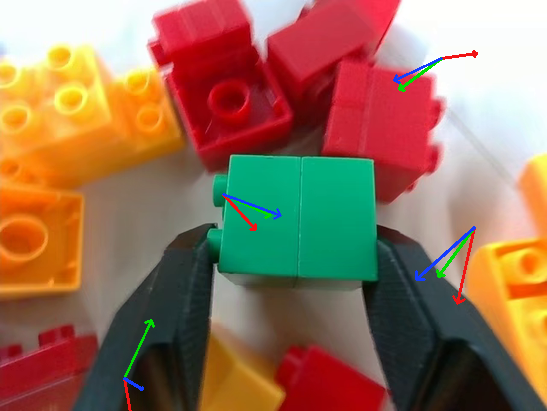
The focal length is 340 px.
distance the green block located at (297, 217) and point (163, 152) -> 2.4 inches
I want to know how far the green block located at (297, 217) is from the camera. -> 3.3 inches
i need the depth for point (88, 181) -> 4.6 inches
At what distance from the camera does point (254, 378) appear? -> 3.3 inches
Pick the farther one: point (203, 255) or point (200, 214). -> point (200, 214)
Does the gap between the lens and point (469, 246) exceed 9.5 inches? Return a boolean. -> false
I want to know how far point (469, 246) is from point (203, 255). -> 3.6 inches
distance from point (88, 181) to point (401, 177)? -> 4.1 inches
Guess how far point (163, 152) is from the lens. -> 4.7 inches
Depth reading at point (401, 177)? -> 4.0 inches
